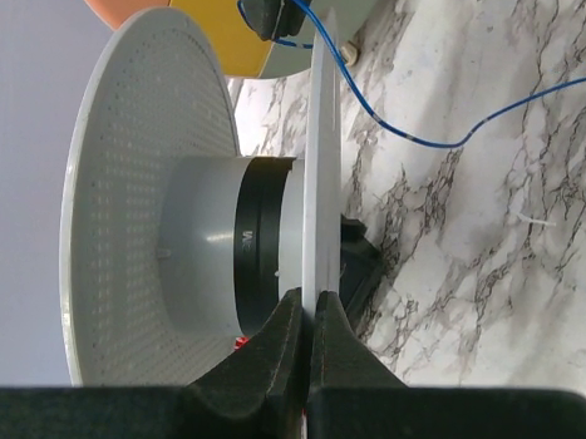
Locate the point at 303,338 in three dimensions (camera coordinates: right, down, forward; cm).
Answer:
(0.2, 2.7, 11.0)

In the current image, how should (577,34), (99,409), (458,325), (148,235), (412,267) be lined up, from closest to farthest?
1. (99,409)
2. (148,235)
3. (577,34)
4. (458,325)
5. (412,267)

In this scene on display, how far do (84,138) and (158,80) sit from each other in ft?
0.19

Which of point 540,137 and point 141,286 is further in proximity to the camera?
point 540,137

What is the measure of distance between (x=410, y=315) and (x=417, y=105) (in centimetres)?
16.5

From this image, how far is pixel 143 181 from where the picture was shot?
17.3 centimetres

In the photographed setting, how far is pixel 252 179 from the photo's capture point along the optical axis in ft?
0.63

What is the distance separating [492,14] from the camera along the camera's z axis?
12.91 inches

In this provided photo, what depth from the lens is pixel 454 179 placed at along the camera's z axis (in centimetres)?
35.1

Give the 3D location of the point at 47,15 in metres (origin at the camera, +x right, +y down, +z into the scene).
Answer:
(-0.242, -0.201, 0.511)

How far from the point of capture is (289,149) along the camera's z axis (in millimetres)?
522

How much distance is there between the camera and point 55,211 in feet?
2.03

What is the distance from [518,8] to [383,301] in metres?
0.24

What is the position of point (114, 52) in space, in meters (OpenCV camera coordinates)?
(-0.053, -0.050, 0.153)

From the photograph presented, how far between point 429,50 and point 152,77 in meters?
0.26

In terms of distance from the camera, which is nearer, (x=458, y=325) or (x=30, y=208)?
(x=458, y=325)

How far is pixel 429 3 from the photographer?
37.3cm

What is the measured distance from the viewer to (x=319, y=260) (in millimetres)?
135

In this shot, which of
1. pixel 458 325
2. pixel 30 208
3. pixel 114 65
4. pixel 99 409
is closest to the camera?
pixel 99 409

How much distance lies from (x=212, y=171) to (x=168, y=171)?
1.7 cm

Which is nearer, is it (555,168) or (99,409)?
(99,409)

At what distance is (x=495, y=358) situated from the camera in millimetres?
320

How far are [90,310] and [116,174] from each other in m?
0.04
